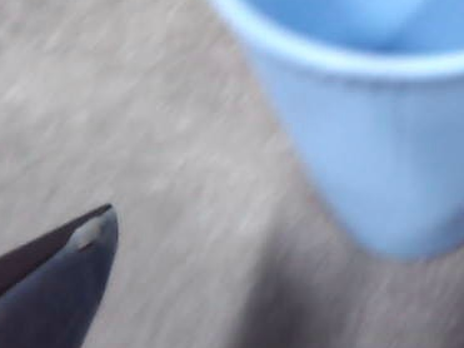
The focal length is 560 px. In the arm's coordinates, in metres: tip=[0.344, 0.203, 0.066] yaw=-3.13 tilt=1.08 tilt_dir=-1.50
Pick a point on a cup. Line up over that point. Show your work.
Cup: at (420, 25)
Where the gripper would land: (315, 219)
Error right in the picture ≈ 0.033 m
Error up in the picture ≈ 0.067 m
Picture right, in the arm's axes = (cos(yaw), sin(yaw)) = (cos(-3.13), sin(-3.13)) = (-1.000, -0.012)
Picture up, in the arm's axes = (-sin(yaw), cos(yaw)) = (0.012, -1.000)
Move = error right × picture right + error up × picture up = 0.033 × (-1.000, -0.012) + 0.067 × (0.012, -1.000) = (-0.032, -0.067) m
New position = tip + move = (0.344, 0.203) + (-0.032, -0.067) = (0.312, 0.136) m
Length of the move = √((-0.032)² + (-0.067)²) = 0.074 m
Lined up already (within 0.02 m)? 0.074 ≥ 0.02, so no
